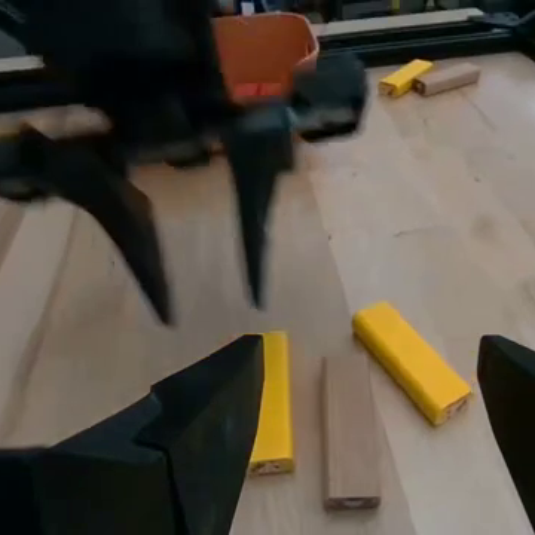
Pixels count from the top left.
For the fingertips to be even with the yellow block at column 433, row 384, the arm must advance 4.2 inches.
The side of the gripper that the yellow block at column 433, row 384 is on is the right.
